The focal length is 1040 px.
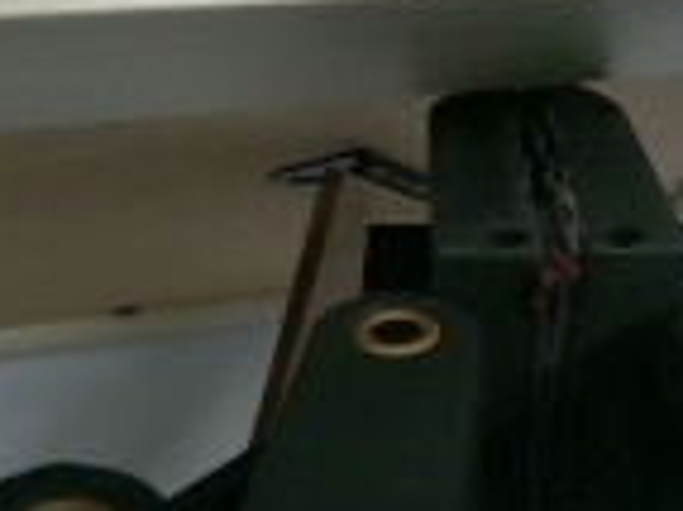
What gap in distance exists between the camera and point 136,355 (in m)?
0.250

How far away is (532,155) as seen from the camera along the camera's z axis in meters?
0.093

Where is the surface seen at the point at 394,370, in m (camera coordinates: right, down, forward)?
(0.004, 0.007, 0.067)

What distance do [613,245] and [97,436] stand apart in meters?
0.180

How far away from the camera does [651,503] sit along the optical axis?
8.1cm

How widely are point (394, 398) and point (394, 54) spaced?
0.030m

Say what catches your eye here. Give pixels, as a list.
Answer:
- small metal clip [331, 179]

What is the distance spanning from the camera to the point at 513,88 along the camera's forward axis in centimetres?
9.8

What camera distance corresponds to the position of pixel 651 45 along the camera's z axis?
0.306ft

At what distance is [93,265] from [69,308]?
3.7 centimetres

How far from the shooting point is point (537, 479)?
0.084 m

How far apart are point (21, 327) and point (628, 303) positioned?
191 millimetres

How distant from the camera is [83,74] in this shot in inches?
2.90

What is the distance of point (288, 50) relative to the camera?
3.00 inches

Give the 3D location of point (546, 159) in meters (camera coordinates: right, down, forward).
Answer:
(0.019, -0.009, 0.092)
